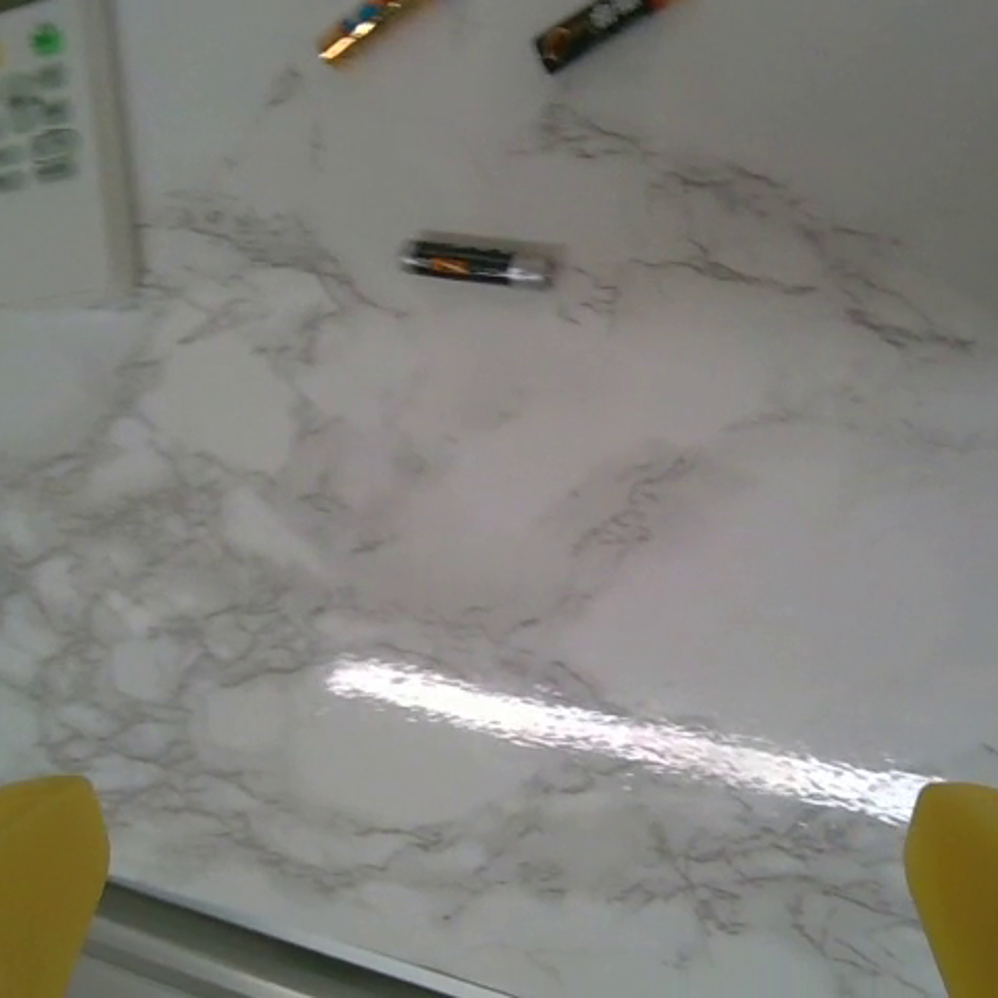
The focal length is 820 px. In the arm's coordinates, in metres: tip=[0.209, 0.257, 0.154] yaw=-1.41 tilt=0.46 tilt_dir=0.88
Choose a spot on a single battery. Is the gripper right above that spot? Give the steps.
Single battery: pixel (481, 260)
Where the gripper would land: (666, 593)
Offset right in the image ≈ -0.050 m
Offset up in the image ≈ 0.091 m
Image right, in the arm's axes = (cos(yaw), sin(yaw)) = (cos(-1.41), sin(-1.41)) = (0.160, -0.987)
Image up, in the arm's axes = (-sin(yaw), cos(yaw)) = (0.987, 0.160)
Move = offset right × image right + offset up × image up = -0.050 × (0.160, -0.987) + 0.091 × (0.987, 0.160) = (0.082, 0.064) m
Target = tip + move = (0.209, 0.257) + (0.082, 0.064) = (0.291, 0.321) m
Distance to move = √(0.082² + 0.064²) = 0.104 m
Lined up (within 0.02 m)? 0.104 ≥ 0.02, so no
